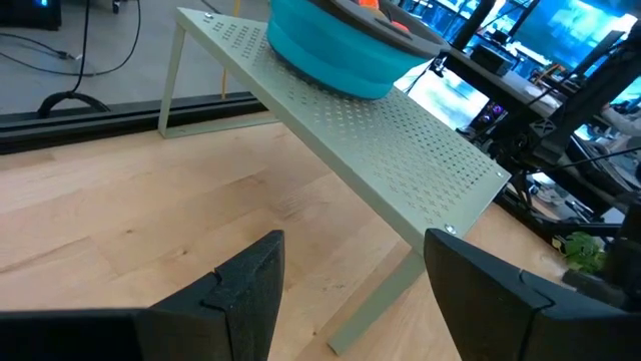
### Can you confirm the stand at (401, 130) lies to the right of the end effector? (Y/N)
Y

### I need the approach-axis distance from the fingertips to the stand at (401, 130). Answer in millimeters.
213

